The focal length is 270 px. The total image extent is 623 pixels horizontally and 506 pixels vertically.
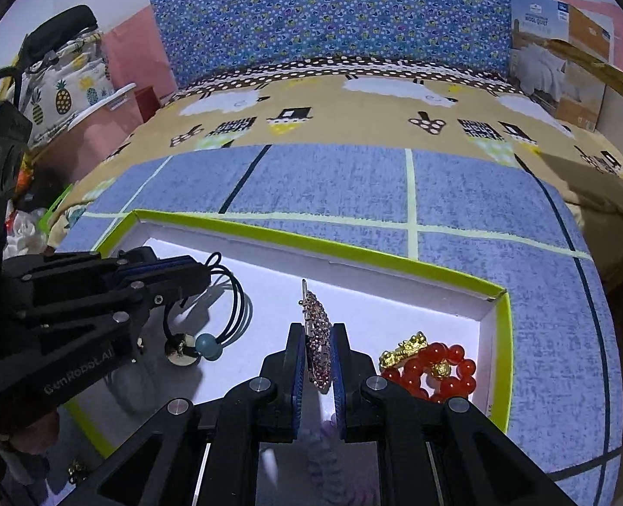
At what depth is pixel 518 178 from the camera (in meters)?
0.211

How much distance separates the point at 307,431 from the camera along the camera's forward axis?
0.320 ft

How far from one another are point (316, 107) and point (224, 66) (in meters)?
0.852

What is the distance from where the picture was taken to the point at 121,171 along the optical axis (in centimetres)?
49.1

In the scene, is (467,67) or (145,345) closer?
(145,345)

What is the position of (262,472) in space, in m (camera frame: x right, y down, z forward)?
(-0.023, 0.101, 0.091)

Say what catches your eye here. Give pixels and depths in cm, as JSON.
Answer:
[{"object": "shallow tray", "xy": [316, 241], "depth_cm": 14.2}]

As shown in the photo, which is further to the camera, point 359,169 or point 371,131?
point 371,131

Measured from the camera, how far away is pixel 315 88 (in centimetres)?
70.0

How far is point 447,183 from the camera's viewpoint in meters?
0.210

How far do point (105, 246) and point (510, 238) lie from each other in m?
0.323

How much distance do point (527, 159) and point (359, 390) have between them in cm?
54.0

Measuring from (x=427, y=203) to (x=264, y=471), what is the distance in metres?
0.209

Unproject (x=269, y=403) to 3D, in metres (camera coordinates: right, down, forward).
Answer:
(-0.012, 0.044, 0.068)

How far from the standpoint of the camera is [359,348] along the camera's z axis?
0.130m

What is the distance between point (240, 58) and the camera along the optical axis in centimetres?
99.1

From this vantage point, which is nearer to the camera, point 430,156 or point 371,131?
point 430,156

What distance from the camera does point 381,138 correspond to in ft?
1.399
